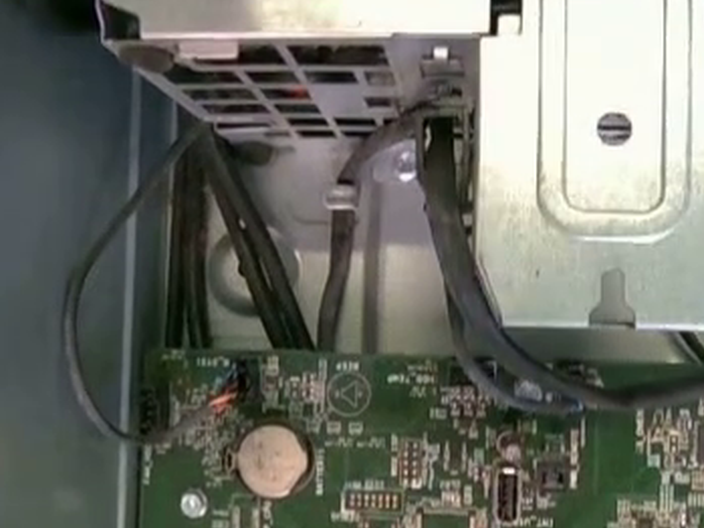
Please tell me the depth of the spot at (626, 77) as seen from the camera.
A) 0.20 m
B) 0.14 m
C) 0.28 m
D) 0.10 m
Answer: B
For this image, determine the depth of the spot at (682, 242).
A) 0.20 m
B) 0.14 m
Answer: B
For this image, determine the depth of the spot at (487, 111).
A) 0.30 m
B) 0.14 m
Answer: B
Need to know the nearer one: the spot at (29, 224) or the spot at (245, 494).
A) the spot at (245, 494)
B) the spot at (29, 224)
Answer: B
Checking: how far is the spot at (87, 160) from my camera right now?
A) 0.05 m
B) 0.11 m
C) 0.03 m
D) 0.21 m
Answer: D
Tell me the distance between the camera and the spot at (360, 506).
A) 0.22 m
B) 0.11 m
C) 0.05 m
D) 0.03 m
Answer: A
What's the straight distance from the spot at (29, 224) over to the spot at (360, 506)?
A) 0.21 m
B) 0.11 m
Answer: B
